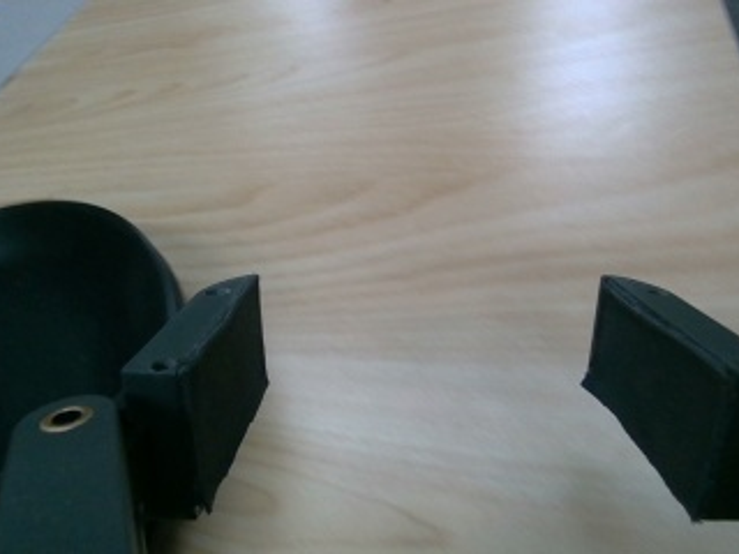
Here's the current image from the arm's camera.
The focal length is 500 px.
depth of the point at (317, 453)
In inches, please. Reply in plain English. It's 6.0 in away.
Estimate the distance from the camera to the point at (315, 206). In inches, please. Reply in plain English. Somewhere near 8.6 in.
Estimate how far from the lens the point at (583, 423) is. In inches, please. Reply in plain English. 5.3 in from the camera.
